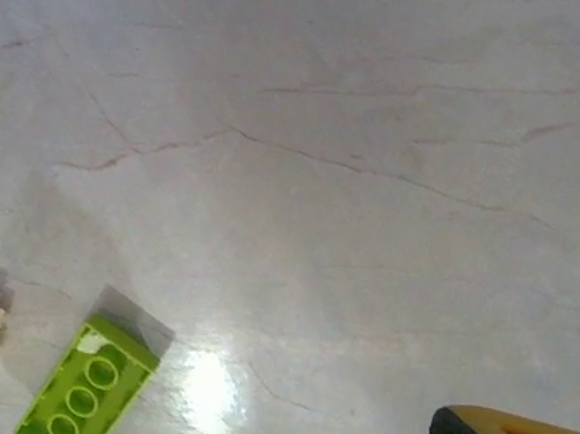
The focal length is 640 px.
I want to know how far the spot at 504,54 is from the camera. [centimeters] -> 19.9
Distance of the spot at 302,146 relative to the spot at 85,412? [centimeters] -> 13.0
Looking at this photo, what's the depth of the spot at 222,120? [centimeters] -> 21.3
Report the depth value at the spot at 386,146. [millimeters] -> 210
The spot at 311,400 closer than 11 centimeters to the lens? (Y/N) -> N
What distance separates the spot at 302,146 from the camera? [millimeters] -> 213
